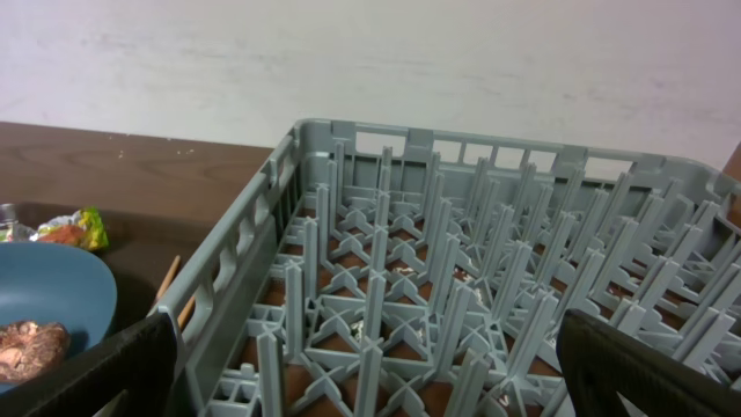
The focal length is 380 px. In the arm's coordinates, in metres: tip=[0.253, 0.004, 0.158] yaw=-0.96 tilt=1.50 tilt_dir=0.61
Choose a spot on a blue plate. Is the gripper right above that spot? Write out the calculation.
Blue plate: at (58, 283)
Spot straight below the gripper: below the picture
Offset right in the picture ≈ -0.233 m
Offset up in the picture ≈ 0.154 m
Picture right, in the arm's axes = (cos(yaw), sin(yaw)) = (cos(-0.96), sin(-0.96)) = (0.574, -0.819)
Picture up, in the arm's axes = (-sin(yaw), cos(yaw)) = (0.819, 0.574)
Move = offset right * picture right + offset up * picture up = -0.233 * (0.574, -0.819) + 0.154 * (0.819, 0.574) = (-0.008, 0.279) m
Target = tip + move = (0.253, 0.004) + (-0.008, 0.279) = (0.245, 0.283) m
Distance to move = sqrt((-0.008)^2 + 0.279^2) = 0.279 m
Lined up (within 0.02 m)? 0.279 >= 0.02, so no
